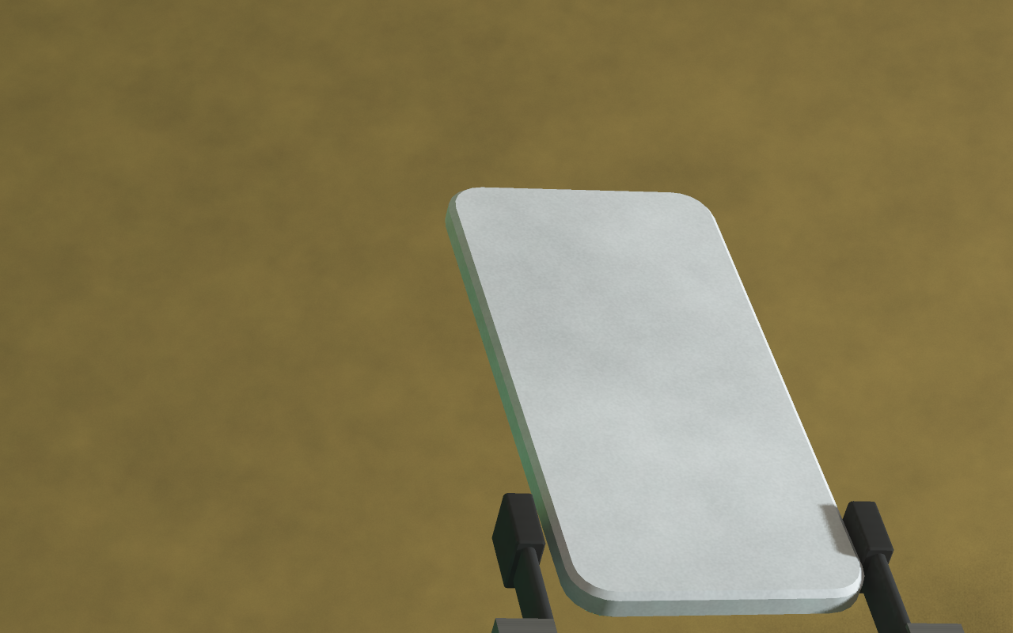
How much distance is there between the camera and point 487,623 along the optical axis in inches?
77.51

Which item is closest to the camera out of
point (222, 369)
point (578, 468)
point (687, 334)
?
point (578, 468)

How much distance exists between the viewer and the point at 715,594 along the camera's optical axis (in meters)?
0.71

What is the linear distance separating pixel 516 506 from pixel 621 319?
0.276 feet

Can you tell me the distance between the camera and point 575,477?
728 millimetres

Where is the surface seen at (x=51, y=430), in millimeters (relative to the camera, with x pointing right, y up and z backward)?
(-304, -76, -2068)

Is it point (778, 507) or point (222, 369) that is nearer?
point (778, 507)

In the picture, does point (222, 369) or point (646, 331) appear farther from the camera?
point (222, 369)

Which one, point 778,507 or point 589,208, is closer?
point 778,507

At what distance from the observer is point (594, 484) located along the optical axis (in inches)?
28.63

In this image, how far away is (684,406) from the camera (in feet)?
2.48

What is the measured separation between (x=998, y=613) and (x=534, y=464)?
128.3 cm

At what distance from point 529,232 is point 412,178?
1404mm

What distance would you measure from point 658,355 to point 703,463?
3.9cm

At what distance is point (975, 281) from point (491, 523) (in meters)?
0.39

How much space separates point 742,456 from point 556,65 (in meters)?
1.53

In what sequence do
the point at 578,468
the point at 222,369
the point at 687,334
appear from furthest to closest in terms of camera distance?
1. the point at 222,369
2. the point at 687,334
3. the point at 578,468

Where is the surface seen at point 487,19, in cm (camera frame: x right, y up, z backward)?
(-1.4, 22.0, -229.2)

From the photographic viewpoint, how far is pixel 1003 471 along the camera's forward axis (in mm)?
2034

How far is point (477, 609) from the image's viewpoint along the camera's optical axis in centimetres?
197.5

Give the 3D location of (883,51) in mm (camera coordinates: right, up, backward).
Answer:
(275, 193, -2265)

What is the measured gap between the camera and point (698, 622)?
77.41 inches

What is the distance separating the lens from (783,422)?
29.89 inches
